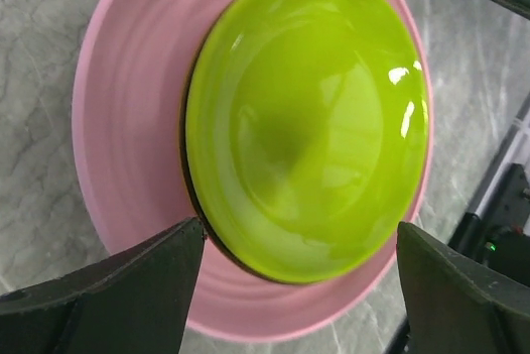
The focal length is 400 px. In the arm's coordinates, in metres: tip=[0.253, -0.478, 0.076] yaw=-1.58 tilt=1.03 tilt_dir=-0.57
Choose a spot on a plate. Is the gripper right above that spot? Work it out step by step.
Plate: pixel (306, 141)
Going straight down, the gripper lands at: (247, 216)
Offset right in the picture ≈ 0.036 m
Offset up in the picture ≈ 0.035 m
Picture right, in the arm's axes = (cos(yaw), sin(yaw)) = (cos(-1.58), sin(-1.58)) = (-0.009, -1.000)
Picture up, in the arm's axes = (-sin(yaw), cos(yaw)) = (1.000, -0.009)
Move = offset right × picture right + offset up × picture up = 0.036 × (-0.009, -1.000) + 0.035 × (1.000, -0.009) = (0.035, -0.036) m
Goal = tip + move = (0.253, -0.478) + (0.035, -0.036) = (0.288, -0.514) m
Distance to move = √(0.035² + (-0.036)²) = 0.050 m
Lined up (within 0.02 m)? 0.050 ≥ 0.02, so no
